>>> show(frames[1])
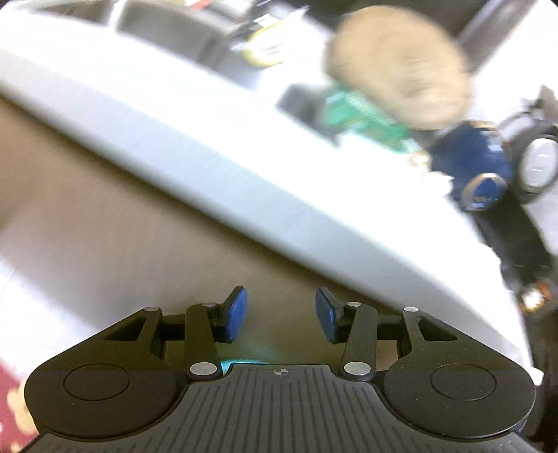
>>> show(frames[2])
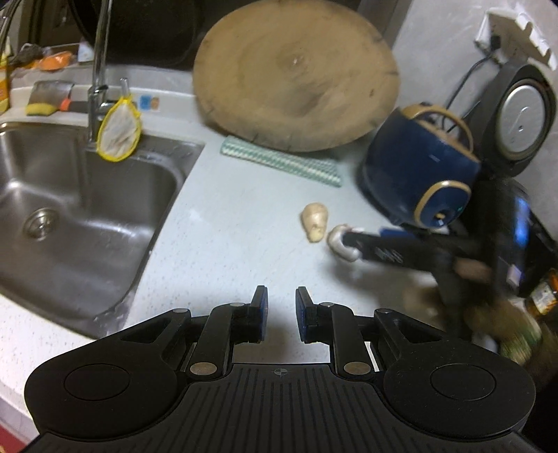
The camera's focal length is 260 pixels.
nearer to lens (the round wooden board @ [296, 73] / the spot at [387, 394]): the spot at [387, 394]
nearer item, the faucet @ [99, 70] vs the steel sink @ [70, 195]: the faucet
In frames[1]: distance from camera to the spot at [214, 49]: 47 centimeters
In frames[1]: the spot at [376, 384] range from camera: 5 centimeters
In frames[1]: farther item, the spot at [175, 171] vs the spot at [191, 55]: the spot at [191, 55]
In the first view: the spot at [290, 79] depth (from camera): 49 centimeters
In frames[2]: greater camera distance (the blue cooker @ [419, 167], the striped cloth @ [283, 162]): the striped cloth
